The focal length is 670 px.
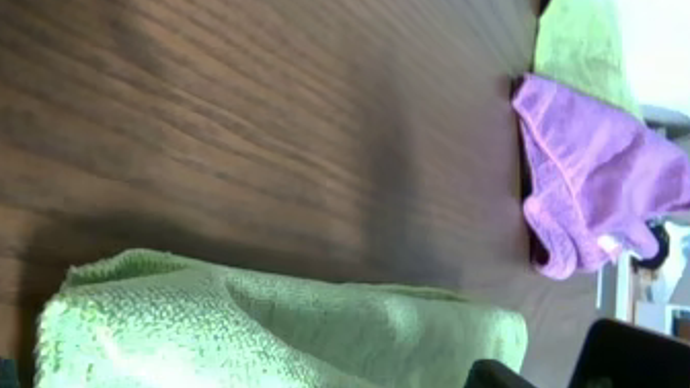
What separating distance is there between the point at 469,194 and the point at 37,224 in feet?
1.036

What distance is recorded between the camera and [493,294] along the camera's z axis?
489 mm

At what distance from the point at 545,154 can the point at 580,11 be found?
14.7 centimetres

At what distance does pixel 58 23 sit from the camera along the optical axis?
135mm

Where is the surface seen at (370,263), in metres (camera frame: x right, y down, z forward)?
(0.009, 0.030, 0.294)

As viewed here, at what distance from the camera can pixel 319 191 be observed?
9.81 inches

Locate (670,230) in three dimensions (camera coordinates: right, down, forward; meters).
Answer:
(0.590, 0.065, 1.349)

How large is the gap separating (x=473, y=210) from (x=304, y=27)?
229 millimetres

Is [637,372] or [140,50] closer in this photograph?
[140,50]

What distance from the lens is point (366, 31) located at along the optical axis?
0.277 metres

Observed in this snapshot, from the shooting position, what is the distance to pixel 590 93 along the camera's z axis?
57.7cm

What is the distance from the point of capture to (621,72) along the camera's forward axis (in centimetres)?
63.0

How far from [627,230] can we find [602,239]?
2.0cm

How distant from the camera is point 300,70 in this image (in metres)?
0.231

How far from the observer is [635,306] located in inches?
51.22

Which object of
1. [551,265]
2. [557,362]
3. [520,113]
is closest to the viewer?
[520,113]

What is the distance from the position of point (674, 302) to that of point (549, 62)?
93.1 cm

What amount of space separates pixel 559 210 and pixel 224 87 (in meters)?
0.424

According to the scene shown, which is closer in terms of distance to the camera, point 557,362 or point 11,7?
point 11,7

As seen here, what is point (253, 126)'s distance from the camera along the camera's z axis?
0.207 metres

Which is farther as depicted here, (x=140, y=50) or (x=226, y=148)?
(x=226, y=148)

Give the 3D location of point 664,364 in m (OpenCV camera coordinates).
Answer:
(0.089, 0.048, 0.210)

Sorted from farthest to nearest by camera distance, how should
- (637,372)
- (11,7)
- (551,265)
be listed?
(551,265)
(637,372)
(11,7)
